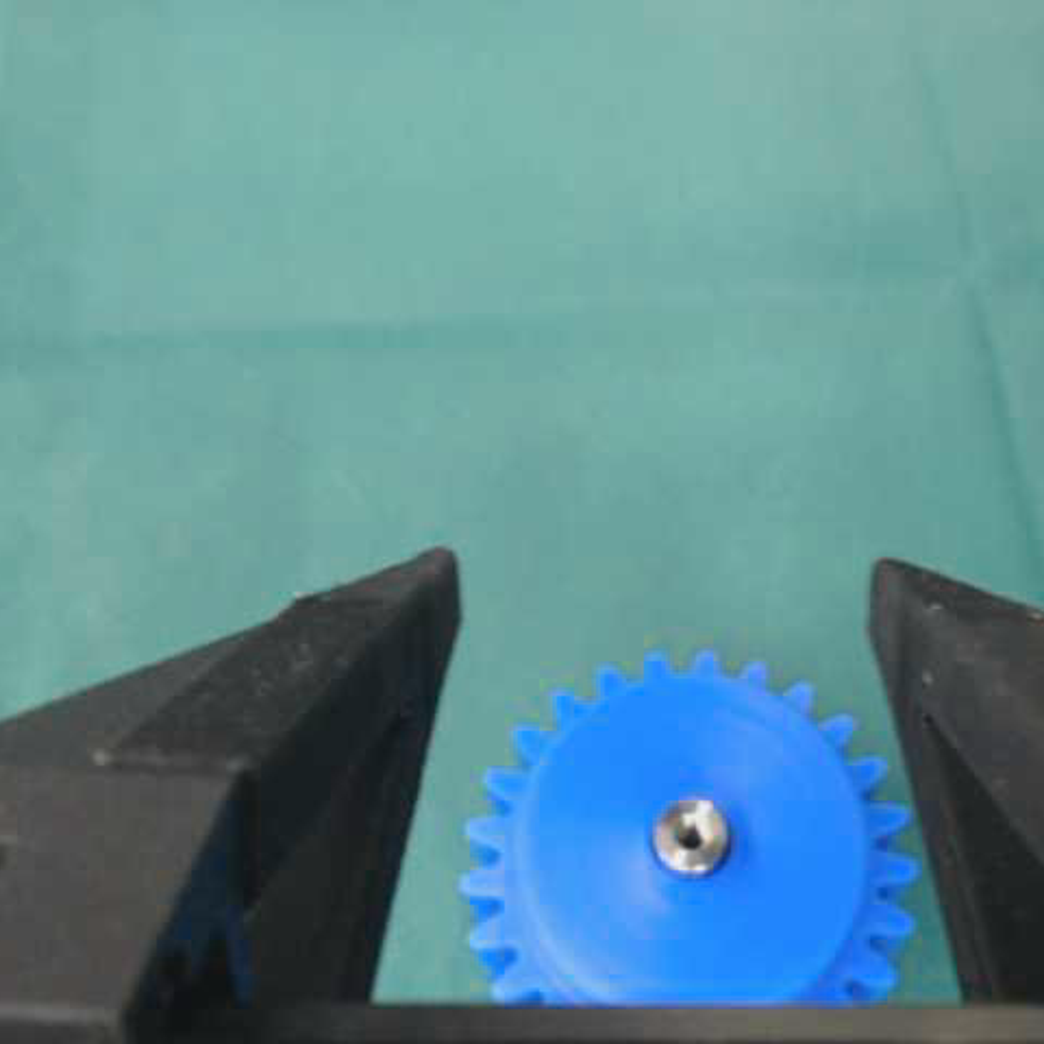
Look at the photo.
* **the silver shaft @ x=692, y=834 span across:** 1.2 cm
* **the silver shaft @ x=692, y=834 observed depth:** 23.2 cm
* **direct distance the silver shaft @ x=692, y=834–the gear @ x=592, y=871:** 1.7 cm
